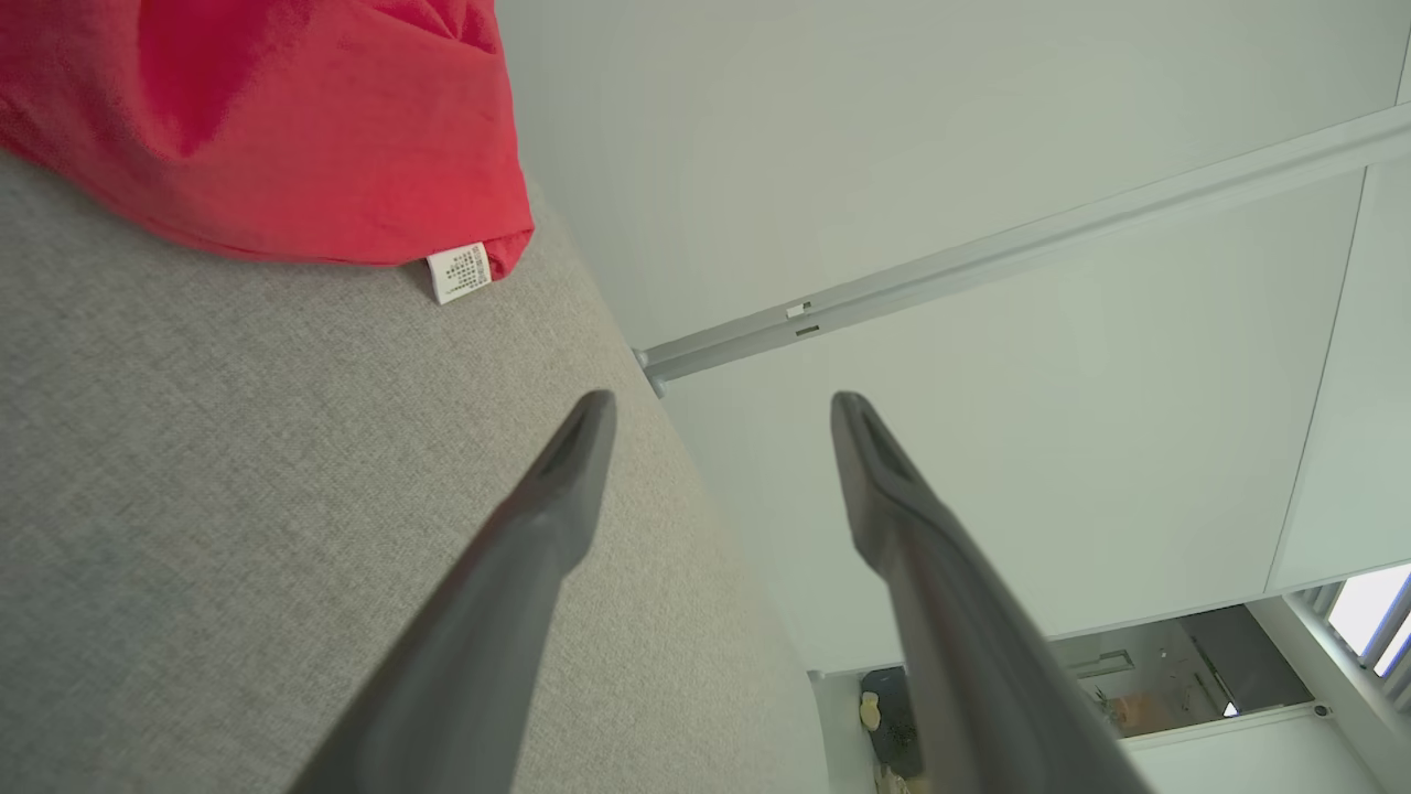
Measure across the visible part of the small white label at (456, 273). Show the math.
Real size ≈ 2.5 cm
Opposite edges: (433, 280), (489, 265)
Apparent size = √((489 - 433)² + (280 - 265)²) = 58 px
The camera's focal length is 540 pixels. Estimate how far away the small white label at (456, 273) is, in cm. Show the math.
Distance from the camera = focal length × real size / apparent size = 540 × 2.5 / 58 = 23.3 cm
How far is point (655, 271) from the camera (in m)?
0.685
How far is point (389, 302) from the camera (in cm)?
20.7
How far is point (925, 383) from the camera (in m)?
0.743
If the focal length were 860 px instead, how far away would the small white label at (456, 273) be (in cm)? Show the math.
Distance from the camera = focal length × real size / apparent size = 860 × 2.5 / 58 = 37.1 cm
